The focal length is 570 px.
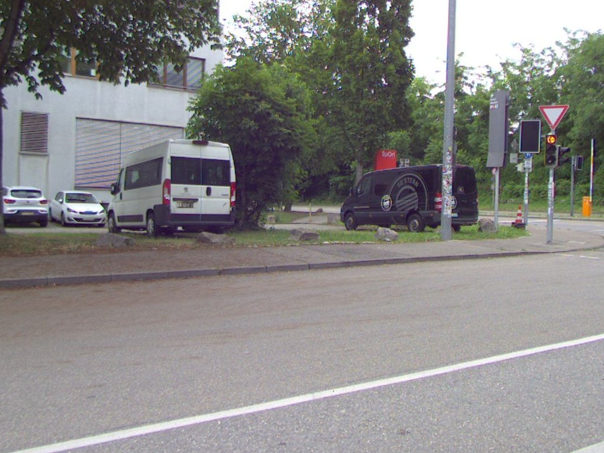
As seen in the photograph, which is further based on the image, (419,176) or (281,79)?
(419,176)

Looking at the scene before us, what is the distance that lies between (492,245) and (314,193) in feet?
183

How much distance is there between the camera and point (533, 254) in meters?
14.3

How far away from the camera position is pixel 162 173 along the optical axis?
13699 mm

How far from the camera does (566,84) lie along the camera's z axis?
1885 inches

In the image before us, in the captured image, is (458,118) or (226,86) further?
(458,118)

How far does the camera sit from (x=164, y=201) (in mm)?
13823

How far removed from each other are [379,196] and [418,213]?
1957 mm

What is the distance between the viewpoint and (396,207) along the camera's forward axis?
67.0 feet

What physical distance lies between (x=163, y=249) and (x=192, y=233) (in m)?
2.74

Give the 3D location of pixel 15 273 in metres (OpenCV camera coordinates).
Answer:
(-4.46, 0.70, 8.61)

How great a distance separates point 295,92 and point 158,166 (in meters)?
6.77

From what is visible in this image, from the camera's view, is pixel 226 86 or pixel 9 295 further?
pixel 226 86

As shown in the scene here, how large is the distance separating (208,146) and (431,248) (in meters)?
6.15

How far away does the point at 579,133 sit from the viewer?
41899 millimetres

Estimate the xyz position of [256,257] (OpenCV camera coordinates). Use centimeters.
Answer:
(-94, 60, 1147)

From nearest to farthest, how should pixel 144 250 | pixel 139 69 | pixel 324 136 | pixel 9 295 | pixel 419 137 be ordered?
pixel 9 295 < pixel 144 250 < pixel 139 69 < pixel 324 136 < pixel 419 137

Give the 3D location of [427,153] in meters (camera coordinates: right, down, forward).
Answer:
(12.21, -6.83, 55.67)

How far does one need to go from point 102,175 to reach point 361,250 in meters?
19.6

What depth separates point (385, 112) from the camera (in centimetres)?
2791

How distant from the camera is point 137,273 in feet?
31.4

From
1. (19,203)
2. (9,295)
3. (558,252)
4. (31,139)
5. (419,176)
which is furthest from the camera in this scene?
(31,139)

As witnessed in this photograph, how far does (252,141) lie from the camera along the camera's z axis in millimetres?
17329
